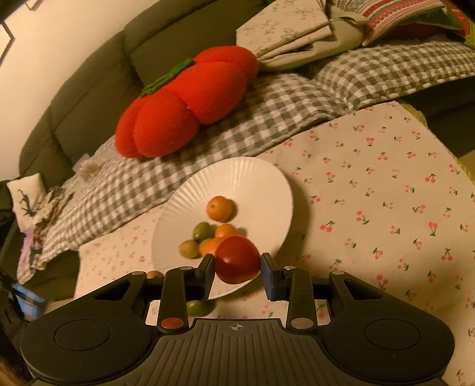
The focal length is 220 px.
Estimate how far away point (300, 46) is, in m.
0.39
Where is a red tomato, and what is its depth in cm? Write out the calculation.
Pixel: (237, 260)
Edges: (234, 236), (240, 283)
Size in pixels = √((240 - 234)² + (283 - 236)²) = 47 px
Actual size ≈ 3.1 cm
Distance from the camera = focal length · actual size / size in pixels = 220 · 3.1 / 47 = 14.5 cm
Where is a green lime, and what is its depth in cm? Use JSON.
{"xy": [197, 308], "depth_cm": 23.8}
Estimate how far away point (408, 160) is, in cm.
22.2
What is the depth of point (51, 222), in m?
0.70
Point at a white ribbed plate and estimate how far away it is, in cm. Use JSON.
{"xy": [252, 178], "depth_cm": 30.4}
